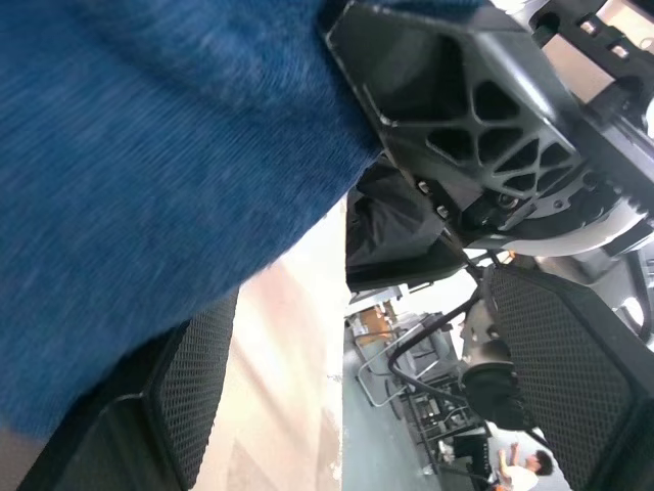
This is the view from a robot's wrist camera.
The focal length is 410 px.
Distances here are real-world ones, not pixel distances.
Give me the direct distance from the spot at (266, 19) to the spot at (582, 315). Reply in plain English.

Estimated: 6.8 centimeters.

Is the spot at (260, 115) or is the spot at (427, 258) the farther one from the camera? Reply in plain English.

The spot at (427, 258) sits farther back.

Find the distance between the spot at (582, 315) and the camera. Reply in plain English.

Approximately 6.8 centimeters.

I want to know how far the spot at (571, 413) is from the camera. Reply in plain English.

6.6 centimeters from the camera.

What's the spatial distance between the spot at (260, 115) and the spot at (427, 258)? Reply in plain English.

~82.7 centimeters

